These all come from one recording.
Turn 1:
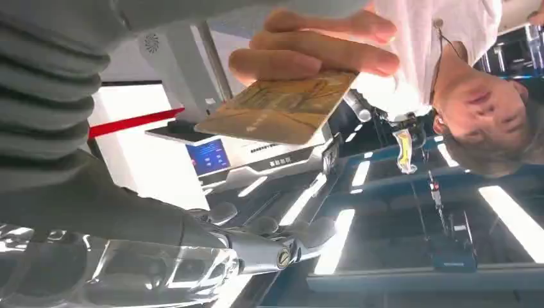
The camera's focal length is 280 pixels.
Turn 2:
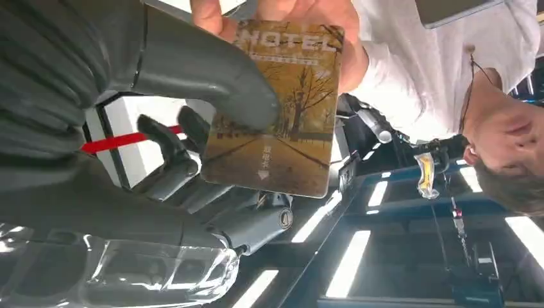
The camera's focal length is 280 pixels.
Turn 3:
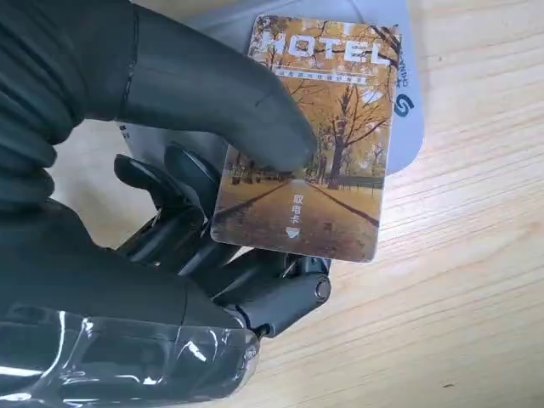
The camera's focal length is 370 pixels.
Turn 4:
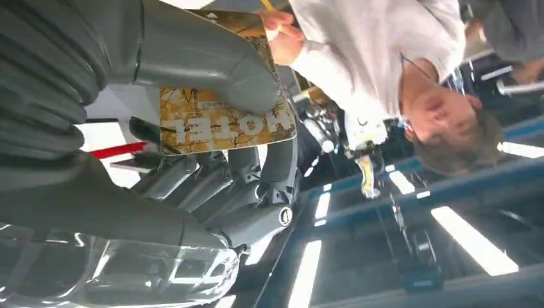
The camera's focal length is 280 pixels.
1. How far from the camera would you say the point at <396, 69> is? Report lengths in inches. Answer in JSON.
{"estimate_in": 31.5}
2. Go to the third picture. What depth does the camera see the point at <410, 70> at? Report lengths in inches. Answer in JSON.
{"estimate_in": 5.9}
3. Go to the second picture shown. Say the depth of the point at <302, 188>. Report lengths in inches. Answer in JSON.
{"estimate_in": 4.6}
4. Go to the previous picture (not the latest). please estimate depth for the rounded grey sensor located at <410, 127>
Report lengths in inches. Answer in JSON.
{"estimate_in": 6.2}
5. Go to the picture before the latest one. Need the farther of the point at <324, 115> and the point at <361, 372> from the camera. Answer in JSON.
{"estimate": "point at <361, 372>"}
